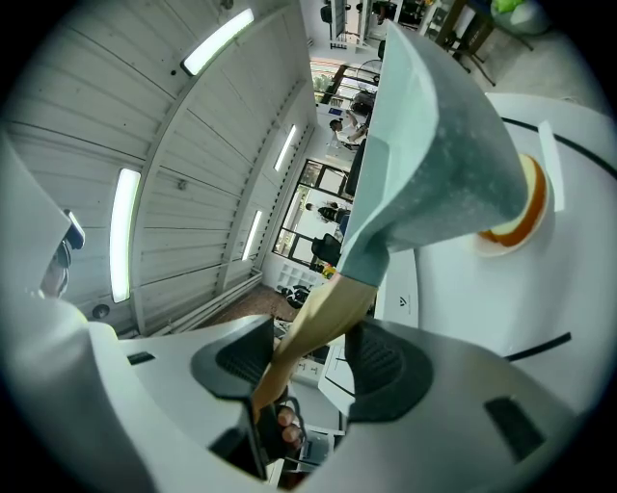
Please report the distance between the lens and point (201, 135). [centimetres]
Around 135.1 cm.

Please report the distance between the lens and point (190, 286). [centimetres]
Around 216.7 cm.

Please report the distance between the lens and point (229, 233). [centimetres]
Around 282.3 cm.

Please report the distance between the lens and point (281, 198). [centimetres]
Around 411.6 cm.

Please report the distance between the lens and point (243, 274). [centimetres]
Around 399.8 cm.

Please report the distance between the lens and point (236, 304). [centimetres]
Around 311.7 cm.

